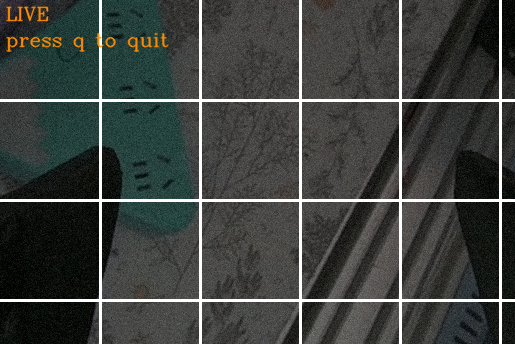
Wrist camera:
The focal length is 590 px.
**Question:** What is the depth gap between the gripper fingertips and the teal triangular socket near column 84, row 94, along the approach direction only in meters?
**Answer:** 0.109

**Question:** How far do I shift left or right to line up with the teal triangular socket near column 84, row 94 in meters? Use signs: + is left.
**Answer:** +0.105

